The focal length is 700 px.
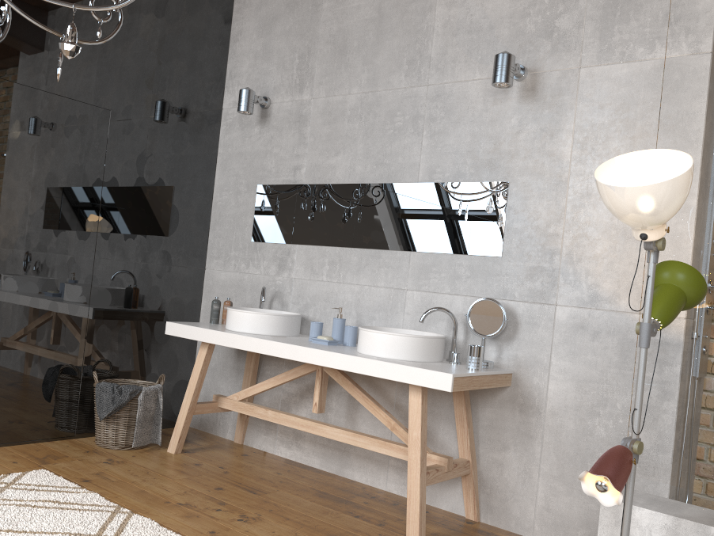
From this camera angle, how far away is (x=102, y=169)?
4295 millimetres

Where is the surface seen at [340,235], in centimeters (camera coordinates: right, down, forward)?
(-10, -19, 416)

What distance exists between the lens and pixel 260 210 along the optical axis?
462 centimetres

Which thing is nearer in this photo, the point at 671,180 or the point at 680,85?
the point at 671,180

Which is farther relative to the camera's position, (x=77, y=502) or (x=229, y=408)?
(x=229, y=408)

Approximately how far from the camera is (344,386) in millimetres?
3701

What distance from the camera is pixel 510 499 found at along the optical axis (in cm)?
334

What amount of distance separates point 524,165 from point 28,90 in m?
2.72

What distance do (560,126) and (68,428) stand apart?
328 cm

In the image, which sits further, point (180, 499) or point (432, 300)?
point (432, 300)

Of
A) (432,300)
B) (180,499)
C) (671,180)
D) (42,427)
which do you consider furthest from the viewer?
(42,427)

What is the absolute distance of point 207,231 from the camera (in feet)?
16.2

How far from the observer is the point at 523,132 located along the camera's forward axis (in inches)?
137

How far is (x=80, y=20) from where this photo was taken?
4.13 meters

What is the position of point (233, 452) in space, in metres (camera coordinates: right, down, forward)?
(-0.75, 1.13, 4.31)

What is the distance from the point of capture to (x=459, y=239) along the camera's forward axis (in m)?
3.64

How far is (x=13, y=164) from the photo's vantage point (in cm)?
389

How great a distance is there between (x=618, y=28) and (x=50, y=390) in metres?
3.62

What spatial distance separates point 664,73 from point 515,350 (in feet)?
4.83

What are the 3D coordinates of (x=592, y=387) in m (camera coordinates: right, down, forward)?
(1.06, 0.54, 3.14)

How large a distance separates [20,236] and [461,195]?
244 cm

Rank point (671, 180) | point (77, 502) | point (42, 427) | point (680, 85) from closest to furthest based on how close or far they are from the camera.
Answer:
point (671, 180) < point (680, 85) < point (77, 502) < point (42, 427)

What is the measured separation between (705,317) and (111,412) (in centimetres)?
314
